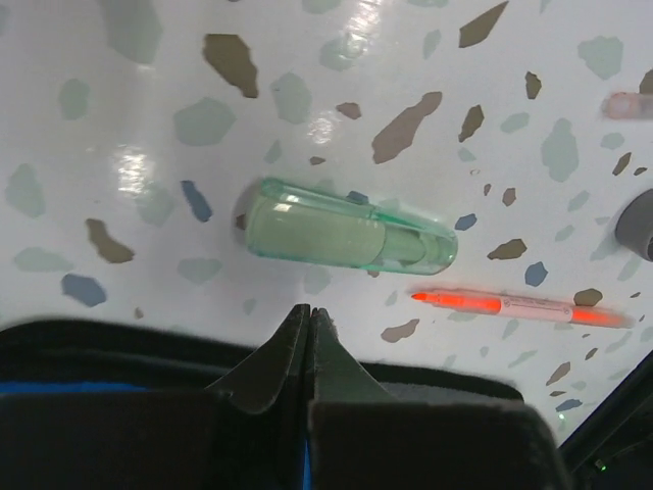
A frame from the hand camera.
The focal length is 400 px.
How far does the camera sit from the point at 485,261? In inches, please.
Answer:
The point at 485,261 sits about 7.2 in away.
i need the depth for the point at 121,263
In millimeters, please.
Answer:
Roughly 141 mm.
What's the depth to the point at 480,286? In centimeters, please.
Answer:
I'd estimate 19.0 cm.
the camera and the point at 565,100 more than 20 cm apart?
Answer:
no
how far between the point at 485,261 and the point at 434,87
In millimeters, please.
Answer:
roughly 85 mm
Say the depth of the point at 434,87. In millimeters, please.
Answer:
The depth is 134 mm.
